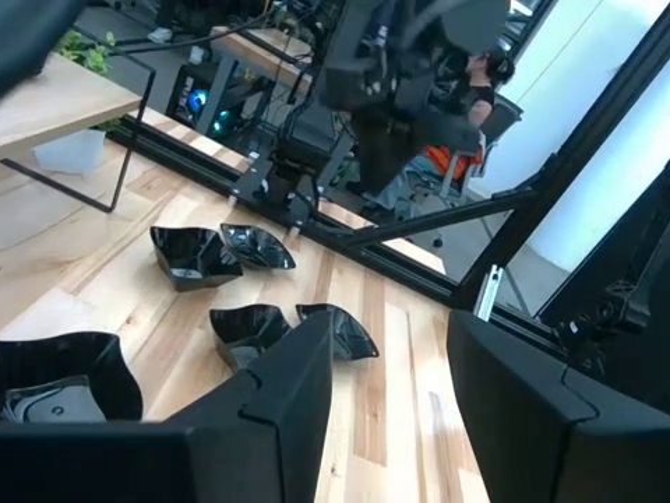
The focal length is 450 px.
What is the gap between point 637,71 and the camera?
575 millimetres

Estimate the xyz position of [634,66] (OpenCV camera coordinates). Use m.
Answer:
(0.393, -0.243, 0.576)

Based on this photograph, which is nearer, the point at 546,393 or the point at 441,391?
the point at 546,393

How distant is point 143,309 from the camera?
45.4 cm

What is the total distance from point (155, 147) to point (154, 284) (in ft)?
1.035

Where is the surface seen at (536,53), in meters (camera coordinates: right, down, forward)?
(1.562, -1.530, 3.440)

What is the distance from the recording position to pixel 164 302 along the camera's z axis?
475mm

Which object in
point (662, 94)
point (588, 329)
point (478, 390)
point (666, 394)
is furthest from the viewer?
point (662, 94)

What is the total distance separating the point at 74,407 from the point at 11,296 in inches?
5.19

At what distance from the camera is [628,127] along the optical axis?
3200 mm

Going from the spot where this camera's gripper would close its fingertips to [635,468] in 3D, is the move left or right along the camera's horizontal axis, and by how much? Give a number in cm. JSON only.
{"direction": "right", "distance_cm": 1.7}

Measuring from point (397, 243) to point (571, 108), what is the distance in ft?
11.188

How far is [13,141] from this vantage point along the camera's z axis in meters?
0.318

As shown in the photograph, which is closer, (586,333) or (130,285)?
(130,285)

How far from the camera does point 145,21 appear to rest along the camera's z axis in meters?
3.904

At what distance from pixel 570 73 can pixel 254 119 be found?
8.095 feet

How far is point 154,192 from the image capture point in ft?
2.092

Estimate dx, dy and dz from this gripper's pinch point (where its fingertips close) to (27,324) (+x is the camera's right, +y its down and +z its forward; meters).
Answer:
(-0.270, 0.041, 0.273)

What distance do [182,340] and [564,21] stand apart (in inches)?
154.18

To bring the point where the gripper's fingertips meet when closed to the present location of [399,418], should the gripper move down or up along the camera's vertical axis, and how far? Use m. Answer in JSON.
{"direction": "down", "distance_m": 0.163}

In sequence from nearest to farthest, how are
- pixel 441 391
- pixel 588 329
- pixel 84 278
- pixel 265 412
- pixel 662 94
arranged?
pixel 265 412 → pixel 84 278 → pixel 441 391 → pixel 588 329 → pixel 662 94

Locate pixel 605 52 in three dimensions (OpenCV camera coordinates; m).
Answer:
(2.066, -1.523, 3.370)

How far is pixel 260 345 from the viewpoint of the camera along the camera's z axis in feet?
1.520

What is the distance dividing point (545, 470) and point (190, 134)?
85.2cm

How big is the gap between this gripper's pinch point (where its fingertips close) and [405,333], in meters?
0.542

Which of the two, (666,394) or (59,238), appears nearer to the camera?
(59,238)

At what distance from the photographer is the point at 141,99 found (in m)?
0.490
